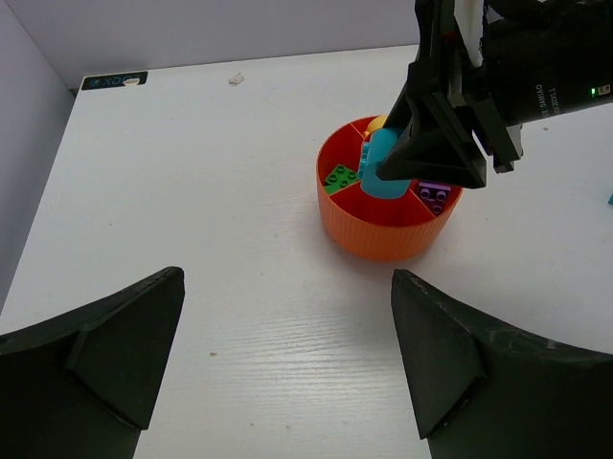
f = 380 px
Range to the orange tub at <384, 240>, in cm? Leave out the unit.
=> 36.8
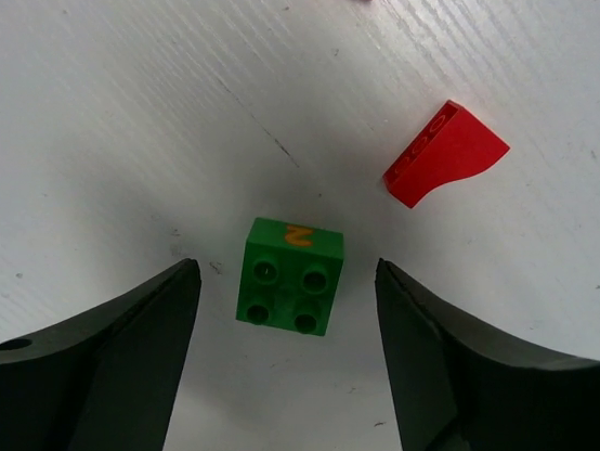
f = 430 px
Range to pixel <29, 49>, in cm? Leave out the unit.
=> 13.3
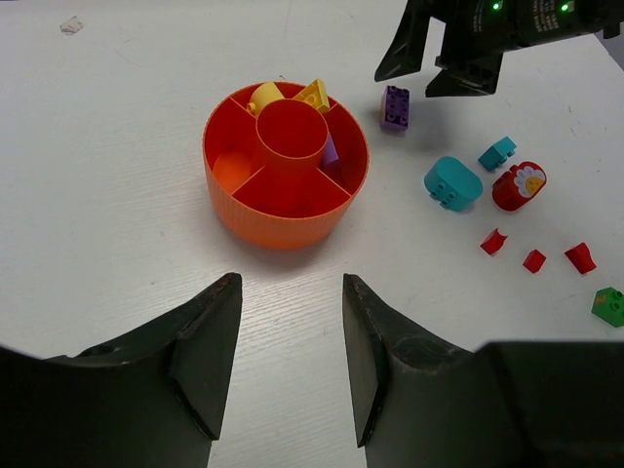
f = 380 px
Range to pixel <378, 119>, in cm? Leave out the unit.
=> 49.9
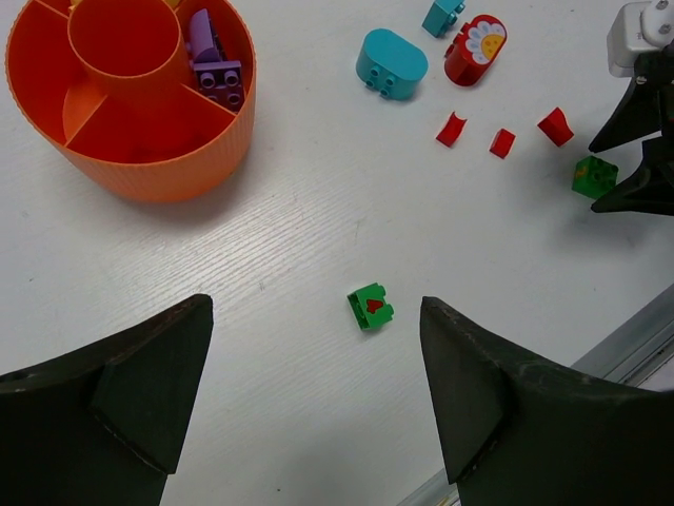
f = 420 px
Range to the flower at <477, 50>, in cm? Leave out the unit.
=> 38.7
